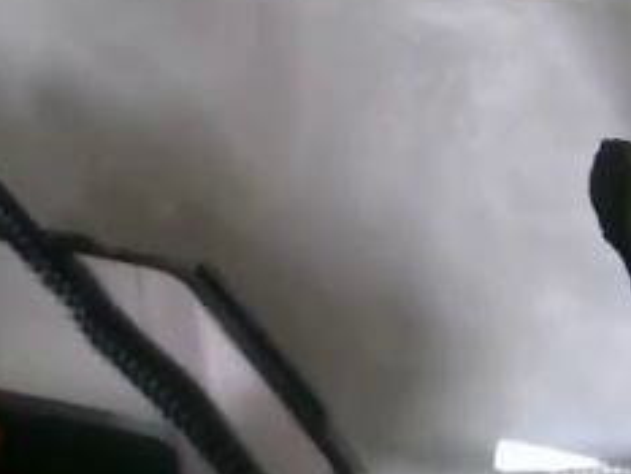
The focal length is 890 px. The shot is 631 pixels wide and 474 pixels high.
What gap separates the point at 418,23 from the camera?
2.324 ft

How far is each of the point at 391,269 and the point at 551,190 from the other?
0.13m

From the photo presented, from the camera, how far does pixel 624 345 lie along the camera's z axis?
2.261ft

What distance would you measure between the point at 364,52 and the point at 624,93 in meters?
0.20

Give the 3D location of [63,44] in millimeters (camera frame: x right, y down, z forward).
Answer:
(-219, -168, 743)

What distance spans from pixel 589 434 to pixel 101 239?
407mm

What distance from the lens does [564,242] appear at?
27.35 inches

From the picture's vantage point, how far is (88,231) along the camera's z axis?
0.73 m

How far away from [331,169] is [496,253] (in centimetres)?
14.1

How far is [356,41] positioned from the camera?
2.342ft

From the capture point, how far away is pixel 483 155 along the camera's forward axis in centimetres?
70.2

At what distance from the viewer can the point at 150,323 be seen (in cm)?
50.0

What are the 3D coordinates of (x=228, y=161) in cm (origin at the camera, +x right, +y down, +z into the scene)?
(-7.2, -6.3, 72.3)

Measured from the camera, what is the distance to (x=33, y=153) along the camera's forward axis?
29.30 inches

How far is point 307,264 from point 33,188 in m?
0.24

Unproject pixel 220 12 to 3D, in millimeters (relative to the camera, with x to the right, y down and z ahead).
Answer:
(-80, -188, 727)

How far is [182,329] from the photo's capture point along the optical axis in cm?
50.6

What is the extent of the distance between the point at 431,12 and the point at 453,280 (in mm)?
211
